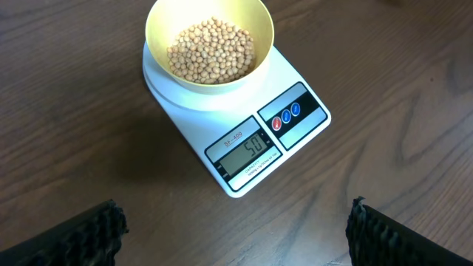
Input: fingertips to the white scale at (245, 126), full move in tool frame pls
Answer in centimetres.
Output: right by 0.8 centimeters, down by 3.7 centimeters and forward by 16.8 centimeters
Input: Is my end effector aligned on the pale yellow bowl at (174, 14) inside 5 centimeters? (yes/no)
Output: no
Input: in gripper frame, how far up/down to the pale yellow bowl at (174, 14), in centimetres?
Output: up by 7.4 centimeters
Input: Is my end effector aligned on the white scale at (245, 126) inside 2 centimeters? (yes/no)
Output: no
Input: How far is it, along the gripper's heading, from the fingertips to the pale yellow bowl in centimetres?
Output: 20.3 centimeters
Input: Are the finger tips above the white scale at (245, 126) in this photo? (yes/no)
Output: no
